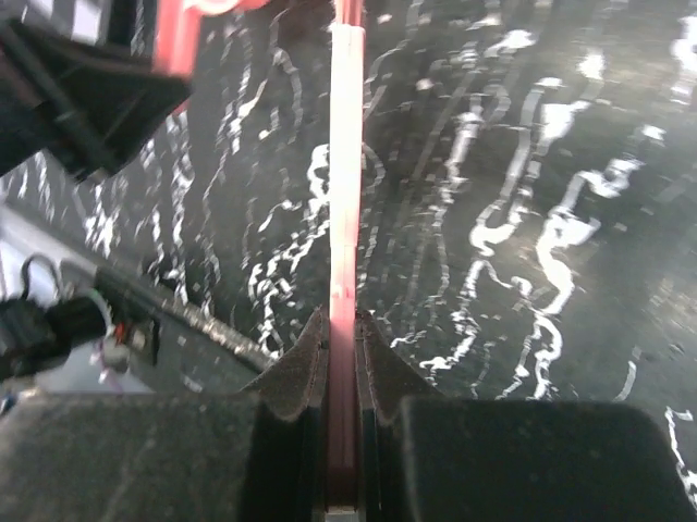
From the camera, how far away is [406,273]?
303 millimetres

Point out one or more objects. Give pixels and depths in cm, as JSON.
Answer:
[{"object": "brush handle", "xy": [343, 218], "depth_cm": 12.7}]

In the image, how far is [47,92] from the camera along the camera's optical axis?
0.216m

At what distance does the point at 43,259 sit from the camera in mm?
607

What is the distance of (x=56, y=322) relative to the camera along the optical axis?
18.88 inches

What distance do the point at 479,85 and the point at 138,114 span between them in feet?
0.691

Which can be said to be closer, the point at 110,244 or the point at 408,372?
the point at 408,372

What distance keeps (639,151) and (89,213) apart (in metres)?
0.543

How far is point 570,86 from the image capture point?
222 millimetres

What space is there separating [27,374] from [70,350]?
0.054 m

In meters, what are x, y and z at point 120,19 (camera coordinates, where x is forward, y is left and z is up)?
(0.373, 0.202, 0.218)

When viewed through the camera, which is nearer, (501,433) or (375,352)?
(501,433)

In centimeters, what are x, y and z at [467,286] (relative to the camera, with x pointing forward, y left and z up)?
(28.1, -7.8, -1.4)

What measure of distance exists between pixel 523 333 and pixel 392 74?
184 millimetres

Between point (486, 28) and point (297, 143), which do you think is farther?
point (297, 143)

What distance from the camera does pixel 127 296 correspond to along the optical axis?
511 millimetres

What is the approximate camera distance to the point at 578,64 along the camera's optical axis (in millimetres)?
217

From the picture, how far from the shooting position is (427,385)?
8.5 centimetres
